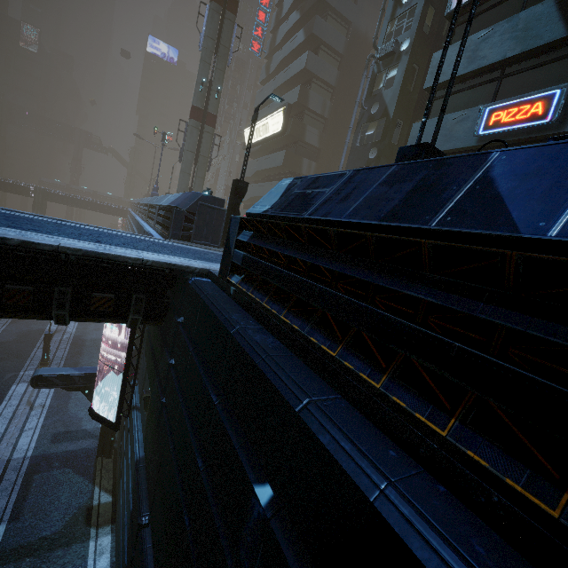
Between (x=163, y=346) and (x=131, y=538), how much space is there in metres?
5.05

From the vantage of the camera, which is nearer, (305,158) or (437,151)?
(437,151)

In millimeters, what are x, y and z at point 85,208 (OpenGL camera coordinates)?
(-34878, 13343, -49938)

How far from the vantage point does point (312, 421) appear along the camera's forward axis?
2.00 meters

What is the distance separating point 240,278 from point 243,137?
180 ft

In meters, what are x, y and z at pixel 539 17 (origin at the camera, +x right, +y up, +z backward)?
(8.47, 8.86, -9.43)

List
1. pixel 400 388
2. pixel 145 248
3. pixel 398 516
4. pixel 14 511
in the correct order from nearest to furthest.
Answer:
pixel 398 516 → pixel 400 388 → pixel 145 248 → pixel 14 511

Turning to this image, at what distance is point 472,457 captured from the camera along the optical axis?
1.49 meters

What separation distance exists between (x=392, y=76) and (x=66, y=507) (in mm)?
27188

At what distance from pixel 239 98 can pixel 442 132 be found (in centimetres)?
5004

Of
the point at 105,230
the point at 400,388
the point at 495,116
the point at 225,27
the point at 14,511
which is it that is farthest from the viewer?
the point at 225,27

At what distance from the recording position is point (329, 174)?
12.7 feet

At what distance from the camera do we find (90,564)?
34.2 feet

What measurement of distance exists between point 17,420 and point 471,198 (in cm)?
2271

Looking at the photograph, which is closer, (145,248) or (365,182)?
(365,182)

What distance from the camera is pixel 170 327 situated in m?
6.40

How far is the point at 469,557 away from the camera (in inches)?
47.8

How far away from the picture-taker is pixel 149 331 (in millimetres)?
9500

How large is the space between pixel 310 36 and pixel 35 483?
37822mm

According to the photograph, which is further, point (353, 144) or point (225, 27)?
point (225, 27)

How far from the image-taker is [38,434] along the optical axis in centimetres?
1523

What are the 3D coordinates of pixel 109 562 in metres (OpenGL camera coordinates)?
(-6.51, -10.39, -10.60)

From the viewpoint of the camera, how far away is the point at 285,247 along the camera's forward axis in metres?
3.50
